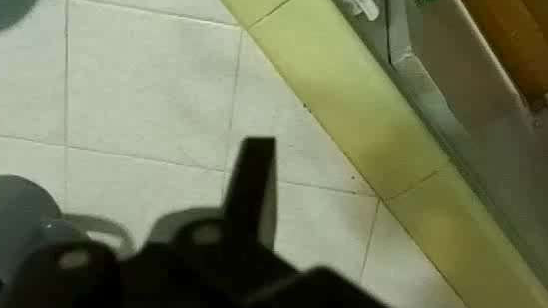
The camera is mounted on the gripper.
how about pixel column 41, row 53, is it farther than 30 inches from the camera
Return a boolean.
Answer:
false
Camera distance of pixel column 229, row 229, in inches? Round it. Write numbers in words.
Answer:
five inches
Is pixel column 92, row 40 nearer to the camera than pixel column 86, row 218, or the other way round?
Answer:
pixel column 92, row 40
What's the depth of pixel column 295, row 92 in this frame, in inches? Round it. Write numbers in words.
Answer:
nineteen inches
